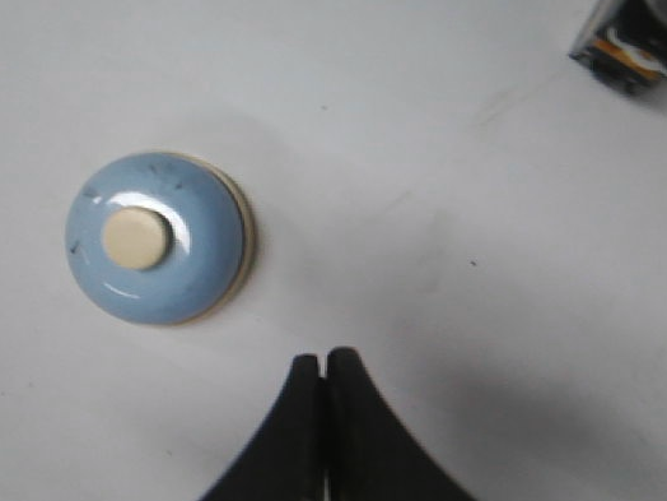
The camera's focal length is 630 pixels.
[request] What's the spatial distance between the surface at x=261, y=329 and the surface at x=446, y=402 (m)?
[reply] about 0.074 metres
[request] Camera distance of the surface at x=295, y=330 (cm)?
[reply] about 23.7 centimetres
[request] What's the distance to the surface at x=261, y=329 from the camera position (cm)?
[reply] about 23.6 centimetres
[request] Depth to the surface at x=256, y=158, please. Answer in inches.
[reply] about 9.3 inches
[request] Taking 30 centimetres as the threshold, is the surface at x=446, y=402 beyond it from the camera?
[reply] no
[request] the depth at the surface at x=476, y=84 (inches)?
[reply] about 9.4 inches
